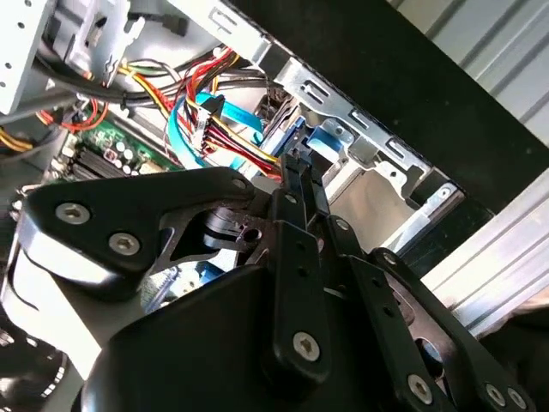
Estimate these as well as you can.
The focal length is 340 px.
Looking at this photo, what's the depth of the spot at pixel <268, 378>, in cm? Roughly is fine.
I'd say 6cm.

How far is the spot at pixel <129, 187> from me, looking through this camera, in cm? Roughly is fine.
It's roughly 9cm from the lens.

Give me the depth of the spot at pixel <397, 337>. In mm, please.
Its depth is about 78mm.

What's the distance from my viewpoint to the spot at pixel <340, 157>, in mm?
Its depth is about 173mm.

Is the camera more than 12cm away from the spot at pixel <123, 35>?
yes

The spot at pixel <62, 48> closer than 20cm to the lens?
no

